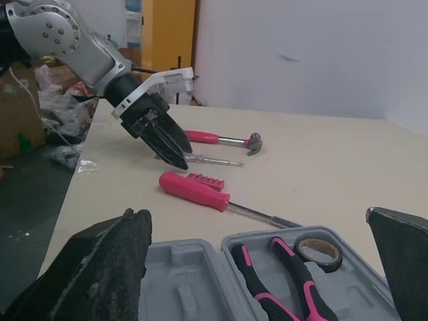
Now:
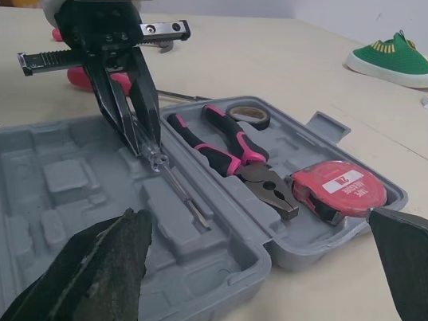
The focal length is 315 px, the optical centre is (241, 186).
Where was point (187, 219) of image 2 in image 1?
out of view
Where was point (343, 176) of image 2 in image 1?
out of view
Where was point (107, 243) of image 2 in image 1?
on the gripper
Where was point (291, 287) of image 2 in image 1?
out of view
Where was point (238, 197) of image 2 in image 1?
out of view
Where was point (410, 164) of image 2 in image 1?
out of view
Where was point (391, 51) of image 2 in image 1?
out of view
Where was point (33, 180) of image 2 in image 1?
hidden
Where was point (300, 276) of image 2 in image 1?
out of view
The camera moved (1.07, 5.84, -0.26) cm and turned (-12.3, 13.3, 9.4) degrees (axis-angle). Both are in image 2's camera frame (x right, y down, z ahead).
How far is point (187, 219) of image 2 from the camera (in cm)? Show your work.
Same point in image 1: out of view, so can't triangulate
Depth ≈ 18.0 cm
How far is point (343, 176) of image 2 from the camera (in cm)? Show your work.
Same point in image 1: out of view, so can't triangulate
Depth ≈ 22.4 cm
